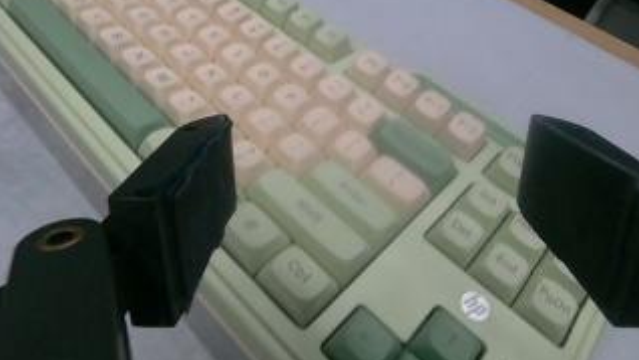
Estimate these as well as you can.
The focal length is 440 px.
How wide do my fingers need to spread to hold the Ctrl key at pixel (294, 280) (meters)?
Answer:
0.02 m
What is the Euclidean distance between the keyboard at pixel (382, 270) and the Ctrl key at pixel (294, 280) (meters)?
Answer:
0.03 m
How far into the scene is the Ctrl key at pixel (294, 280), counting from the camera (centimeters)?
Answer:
14 cm
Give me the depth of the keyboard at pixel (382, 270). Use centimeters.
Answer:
15 cm
